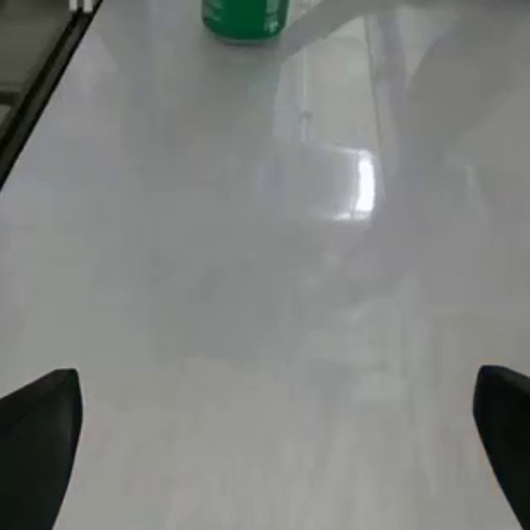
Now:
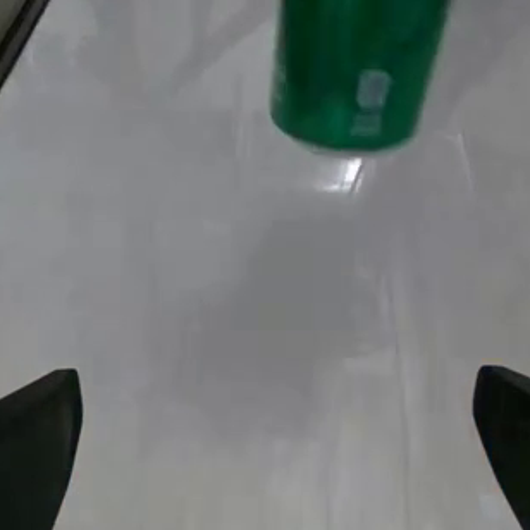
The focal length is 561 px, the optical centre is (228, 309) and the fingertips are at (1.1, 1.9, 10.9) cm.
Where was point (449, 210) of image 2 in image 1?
[458, 233]
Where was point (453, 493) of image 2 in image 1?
[458, 506]
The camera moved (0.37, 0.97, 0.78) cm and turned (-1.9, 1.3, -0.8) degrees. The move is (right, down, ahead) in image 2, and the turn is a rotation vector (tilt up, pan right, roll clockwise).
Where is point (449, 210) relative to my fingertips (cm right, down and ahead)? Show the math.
Same point in image 1: (458, 233)
Lens distortion: small
Without the rotation = (458, 233) rotated by (1.9, -1.3, 0.8) degrees = (446, 218)
Parallax in y = 218 − 210 = 8 px, too small to triangulate
Depth ≈ 29.8 cm
Right of the camera = (x − centre x) × depth / focal length = (449 − 228) × 29.8 / 561 = 11.7 cm
Down from the camera = (y − centre y) × depth / focal length = (210 − 309) × 29.8 / 561 = -5.3 cm
Offset = (right, down, depth) − fingertips = (11.7, -5.3, 29.8) − (1.1, 1.9, 10.9) = (10.6, -7.2, 18.9) cm
Between the fingers? no
